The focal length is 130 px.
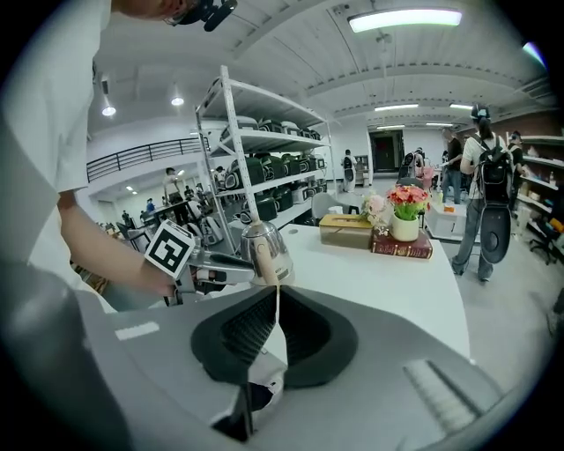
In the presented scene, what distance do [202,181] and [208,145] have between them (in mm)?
1894

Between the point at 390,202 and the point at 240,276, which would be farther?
the point at 390,202

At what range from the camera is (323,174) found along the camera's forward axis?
1.91 m

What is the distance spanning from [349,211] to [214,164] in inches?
270.44

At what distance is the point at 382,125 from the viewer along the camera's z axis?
3.87 metres

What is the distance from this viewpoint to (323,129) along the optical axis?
15.041ft

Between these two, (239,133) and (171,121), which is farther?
(171,121)

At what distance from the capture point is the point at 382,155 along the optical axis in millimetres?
4922

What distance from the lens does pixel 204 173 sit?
6133mm

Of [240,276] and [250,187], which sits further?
[250,187]

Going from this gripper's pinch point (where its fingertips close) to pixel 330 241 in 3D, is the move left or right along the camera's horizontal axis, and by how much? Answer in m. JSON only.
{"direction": "right", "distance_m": 0.224}

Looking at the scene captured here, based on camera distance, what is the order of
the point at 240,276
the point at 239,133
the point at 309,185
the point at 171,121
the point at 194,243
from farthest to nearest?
the point at 171,121 > the point at 309,185 > the point at 239,133 > the point at 240,276 > the point at 194,243

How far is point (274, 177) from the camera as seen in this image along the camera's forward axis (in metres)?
1.31

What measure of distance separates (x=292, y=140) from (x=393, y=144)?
643.6cm

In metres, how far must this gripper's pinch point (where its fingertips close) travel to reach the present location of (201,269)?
0.16

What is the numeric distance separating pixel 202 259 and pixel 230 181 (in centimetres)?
99.8

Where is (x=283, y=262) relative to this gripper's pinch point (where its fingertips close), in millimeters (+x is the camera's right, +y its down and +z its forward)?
(19, 66, 270)

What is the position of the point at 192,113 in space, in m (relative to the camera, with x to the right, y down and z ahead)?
(-3.697, -4.606, 4.160)

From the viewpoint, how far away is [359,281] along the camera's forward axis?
0.35m

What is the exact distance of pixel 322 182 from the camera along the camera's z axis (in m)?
2.12

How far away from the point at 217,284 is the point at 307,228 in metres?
0.59

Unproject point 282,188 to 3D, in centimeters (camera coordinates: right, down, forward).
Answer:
(3.9, -40.2, 160.3)

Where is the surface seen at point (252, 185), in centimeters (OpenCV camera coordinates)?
(-23.3, -31.0, 113.0)

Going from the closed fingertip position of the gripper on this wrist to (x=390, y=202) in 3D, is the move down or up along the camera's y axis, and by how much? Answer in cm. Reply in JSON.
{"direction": "up", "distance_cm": 12.1}

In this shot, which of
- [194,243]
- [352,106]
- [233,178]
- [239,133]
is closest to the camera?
[194,243]

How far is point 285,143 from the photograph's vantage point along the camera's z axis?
4.727 feet

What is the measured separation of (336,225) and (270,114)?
5.433 feet
